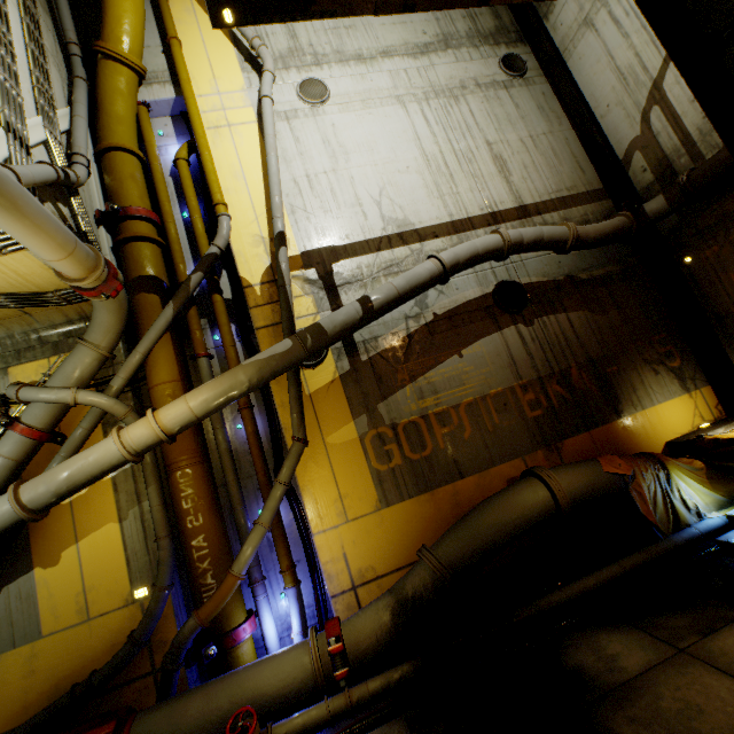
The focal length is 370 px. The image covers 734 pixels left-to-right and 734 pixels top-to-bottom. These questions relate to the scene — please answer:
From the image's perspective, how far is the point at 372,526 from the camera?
22.0 feet

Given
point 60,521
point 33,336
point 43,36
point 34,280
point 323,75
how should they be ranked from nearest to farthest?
point 34,280
point 60,521
point 33,336
point 43,36
point 323,75

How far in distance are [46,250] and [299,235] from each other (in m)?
4.52

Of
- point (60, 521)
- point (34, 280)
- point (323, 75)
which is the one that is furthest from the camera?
point (323, 75)

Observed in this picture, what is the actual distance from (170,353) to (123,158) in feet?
14.5

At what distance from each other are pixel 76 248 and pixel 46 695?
6.59 metres

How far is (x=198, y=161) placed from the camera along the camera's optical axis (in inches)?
336

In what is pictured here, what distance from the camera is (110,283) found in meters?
5.47

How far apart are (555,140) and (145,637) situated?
1375 centimetres

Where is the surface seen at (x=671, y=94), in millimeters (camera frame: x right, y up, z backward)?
(6420, 5743, -7738)

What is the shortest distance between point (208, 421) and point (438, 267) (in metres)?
5.34

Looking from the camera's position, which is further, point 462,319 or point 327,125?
point 327,125

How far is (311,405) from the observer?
23.3ft

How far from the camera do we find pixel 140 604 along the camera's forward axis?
594 cm

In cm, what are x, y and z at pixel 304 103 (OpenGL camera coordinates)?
(-152, 639, -891)

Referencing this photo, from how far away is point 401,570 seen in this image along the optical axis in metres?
6.58

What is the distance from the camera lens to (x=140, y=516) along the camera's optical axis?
625 cm

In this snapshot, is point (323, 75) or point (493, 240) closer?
point (493, 240)

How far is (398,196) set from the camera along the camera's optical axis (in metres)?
8.59

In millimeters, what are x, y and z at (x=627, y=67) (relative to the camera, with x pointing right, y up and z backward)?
(5954, 6844, -8375)

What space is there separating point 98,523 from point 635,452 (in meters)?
10.3

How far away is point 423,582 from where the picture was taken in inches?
215

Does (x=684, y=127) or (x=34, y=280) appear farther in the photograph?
(x=684, y=127)
